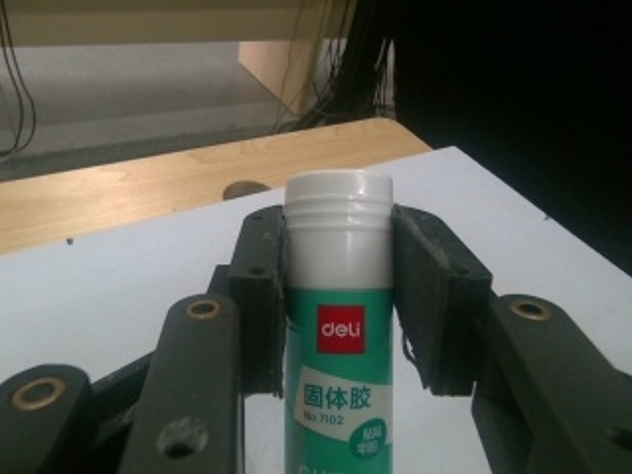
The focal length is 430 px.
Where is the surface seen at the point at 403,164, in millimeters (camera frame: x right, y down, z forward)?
(88, -72, 435)

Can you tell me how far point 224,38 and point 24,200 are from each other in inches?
50.71

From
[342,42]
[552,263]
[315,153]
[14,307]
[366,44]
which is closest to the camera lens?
[14,307]

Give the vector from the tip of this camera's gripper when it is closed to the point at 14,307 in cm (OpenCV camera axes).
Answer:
(-17.5, 3.8, 12.1)

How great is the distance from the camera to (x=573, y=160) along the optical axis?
0.954m

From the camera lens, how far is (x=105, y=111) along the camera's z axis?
5.128 feet

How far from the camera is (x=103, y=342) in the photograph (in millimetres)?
231

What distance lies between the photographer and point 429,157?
0.457 metres

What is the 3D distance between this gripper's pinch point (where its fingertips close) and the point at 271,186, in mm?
292

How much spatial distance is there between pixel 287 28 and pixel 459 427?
155.3cm

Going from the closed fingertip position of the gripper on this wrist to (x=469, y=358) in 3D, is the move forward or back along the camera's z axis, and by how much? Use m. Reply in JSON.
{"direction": "back", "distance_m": 0.035}

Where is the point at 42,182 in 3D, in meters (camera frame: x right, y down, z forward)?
(-0.222, -0.044, 0.335)

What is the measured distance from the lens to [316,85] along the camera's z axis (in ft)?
5.764

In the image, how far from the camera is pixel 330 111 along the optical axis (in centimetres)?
142.8

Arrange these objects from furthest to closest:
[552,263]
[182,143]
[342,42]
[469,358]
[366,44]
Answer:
[342,42] → [182,143] → [366,44] → [552,263] → [469,358]

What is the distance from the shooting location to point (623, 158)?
87.6 centimetres

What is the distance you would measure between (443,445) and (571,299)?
18.3cm

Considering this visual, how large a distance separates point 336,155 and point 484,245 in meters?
0.177

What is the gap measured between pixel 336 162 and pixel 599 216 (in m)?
0.758

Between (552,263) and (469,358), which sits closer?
(469,358)

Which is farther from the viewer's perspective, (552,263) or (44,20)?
(44,20)

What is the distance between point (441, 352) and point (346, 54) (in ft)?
4.674

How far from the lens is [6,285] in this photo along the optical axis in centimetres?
24.1

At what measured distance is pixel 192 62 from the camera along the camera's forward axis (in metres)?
2.013

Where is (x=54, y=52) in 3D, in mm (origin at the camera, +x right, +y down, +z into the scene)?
(-1152, -814, 1817)

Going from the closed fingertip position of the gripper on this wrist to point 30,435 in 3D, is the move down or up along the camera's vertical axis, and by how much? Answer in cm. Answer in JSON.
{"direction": "down", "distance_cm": 2.1}
